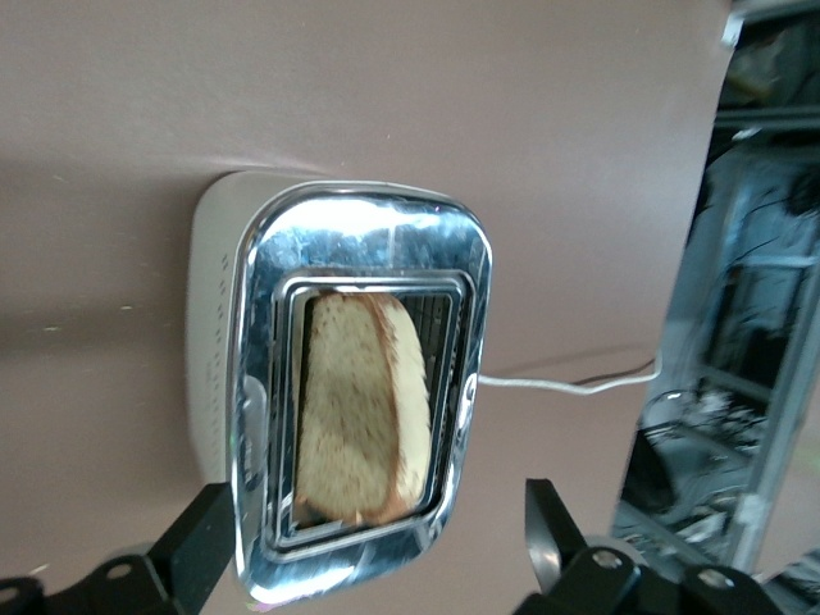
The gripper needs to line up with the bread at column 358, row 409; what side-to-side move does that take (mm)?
Left by 16 millimetres.

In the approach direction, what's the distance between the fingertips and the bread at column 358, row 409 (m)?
0.083 metres.

